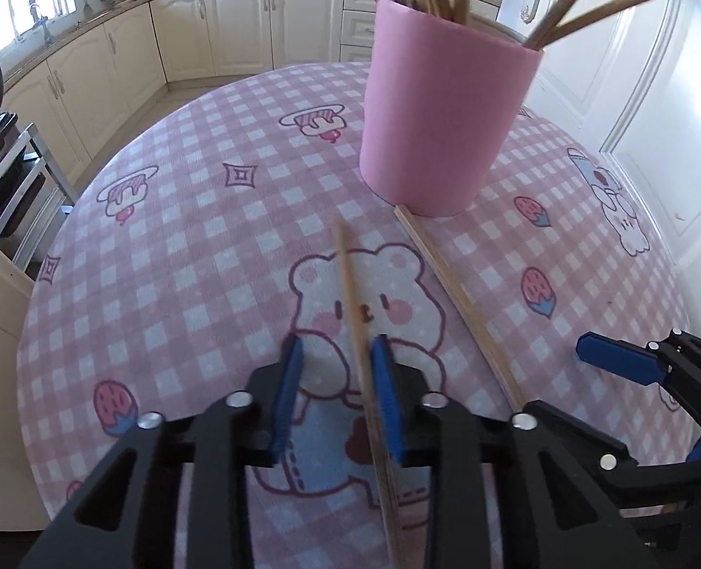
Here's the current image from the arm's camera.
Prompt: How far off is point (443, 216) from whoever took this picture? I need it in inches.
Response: ~6.7 inches

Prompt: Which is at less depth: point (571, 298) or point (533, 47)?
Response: point (533, 47)

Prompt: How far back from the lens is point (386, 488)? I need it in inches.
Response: ~4.0 inches

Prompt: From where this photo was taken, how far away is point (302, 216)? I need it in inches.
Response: ~6.3 inches

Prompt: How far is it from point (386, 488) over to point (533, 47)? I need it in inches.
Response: ~7.9 inches

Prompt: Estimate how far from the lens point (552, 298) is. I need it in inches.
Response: ~5.9 inches

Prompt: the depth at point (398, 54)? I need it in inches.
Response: ~3.9 inches

